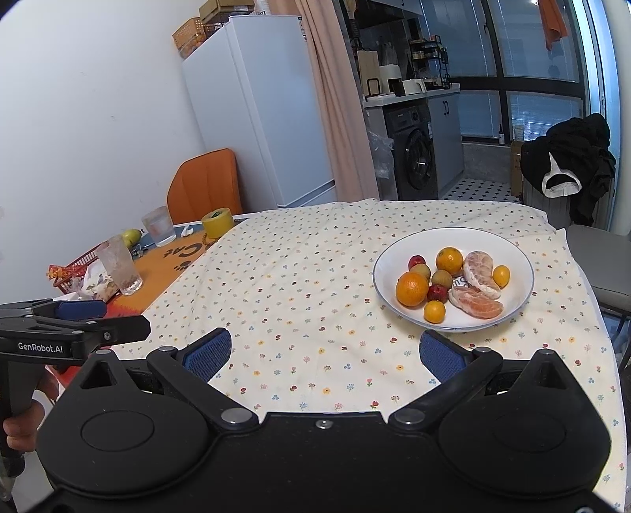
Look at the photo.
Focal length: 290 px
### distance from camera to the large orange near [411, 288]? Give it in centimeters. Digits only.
32.7

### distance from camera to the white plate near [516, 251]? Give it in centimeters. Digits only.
33.2

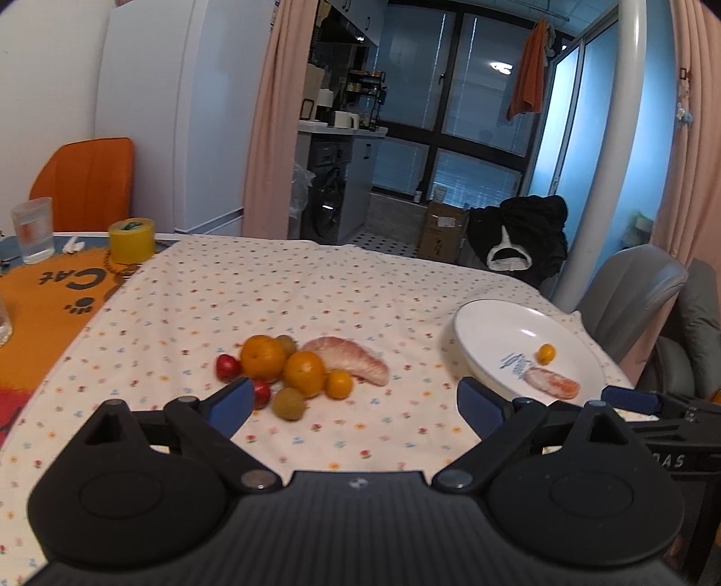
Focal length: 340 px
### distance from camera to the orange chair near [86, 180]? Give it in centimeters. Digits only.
77.3

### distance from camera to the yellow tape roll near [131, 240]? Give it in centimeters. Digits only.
41.0

